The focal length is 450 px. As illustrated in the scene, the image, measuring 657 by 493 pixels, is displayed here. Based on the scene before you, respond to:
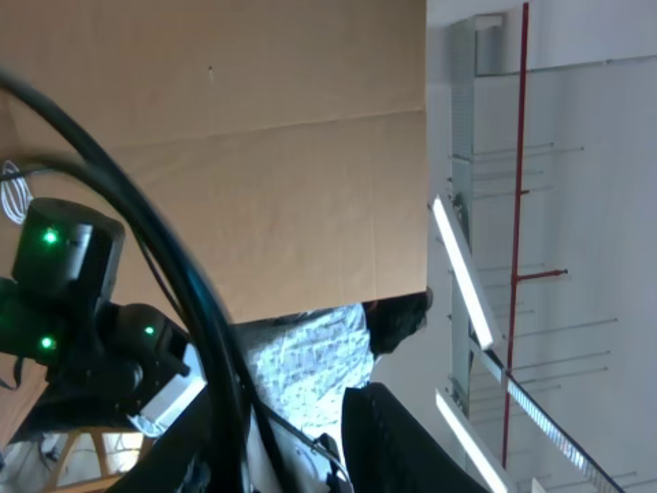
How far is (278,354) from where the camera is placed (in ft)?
3.64

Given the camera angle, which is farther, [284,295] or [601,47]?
[601,47]

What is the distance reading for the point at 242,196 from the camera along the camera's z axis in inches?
35.46

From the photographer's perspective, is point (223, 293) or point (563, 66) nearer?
point (223, 293)

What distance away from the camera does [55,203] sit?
1.077 ft

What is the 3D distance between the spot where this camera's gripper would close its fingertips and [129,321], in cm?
28.9

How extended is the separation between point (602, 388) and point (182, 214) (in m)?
3.91

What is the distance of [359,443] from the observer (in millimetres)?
85

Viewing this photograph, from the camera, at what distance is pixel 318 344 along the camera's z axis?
44.53 inches

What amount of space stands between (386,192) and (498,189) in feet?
9.02

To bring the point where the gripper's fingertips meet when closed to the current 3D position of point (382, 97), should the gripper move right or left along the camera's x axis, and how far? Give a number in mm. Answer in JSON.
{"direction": "right", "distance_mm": 114}

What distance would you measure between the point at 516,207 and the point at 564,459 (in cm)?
206.8

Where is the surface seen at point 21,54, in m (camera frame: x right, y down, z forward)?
(-0.541, -0.339, 0.739)

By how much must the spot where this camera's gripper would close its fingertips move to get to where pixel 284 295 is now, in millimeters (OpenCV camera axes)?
(-93, 74, 893)

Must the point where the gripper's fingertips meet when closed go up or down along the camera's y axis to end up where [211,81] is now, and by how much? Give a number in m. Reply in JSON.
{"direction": "up", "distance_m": 0.345}

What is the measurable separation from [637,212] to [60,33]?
11.941 ft

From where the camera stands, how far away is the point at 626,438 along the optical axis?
3.65 metres

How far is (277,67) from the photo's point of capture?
841mm

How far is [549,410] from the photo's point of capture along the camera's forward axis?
3.77 meters

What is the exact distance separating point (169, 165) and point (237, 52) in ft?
0.82

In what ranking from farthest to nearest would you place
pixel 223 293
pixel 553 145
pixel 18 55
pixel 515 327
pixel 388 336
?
pixel 515 327 > pixel 553 145 > pixel 388 336 > pixel 223 293 > pixel 18 55

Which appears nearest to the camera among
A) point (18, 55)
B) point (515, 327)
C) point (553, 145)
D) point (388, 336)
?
point (18, 55)

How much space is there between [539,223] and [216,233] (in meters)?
3.15

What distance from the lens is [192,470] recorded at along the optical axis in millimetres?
59

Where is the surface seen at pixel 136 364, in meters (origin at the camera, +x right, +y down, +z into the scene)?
(-0.141, 0.086, 0.314)

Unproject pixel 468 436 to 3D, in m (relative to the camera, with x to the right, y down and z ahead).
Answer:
(1.099, 1.497, 3.572)

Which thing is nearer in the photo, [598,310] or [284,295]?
[284,295]
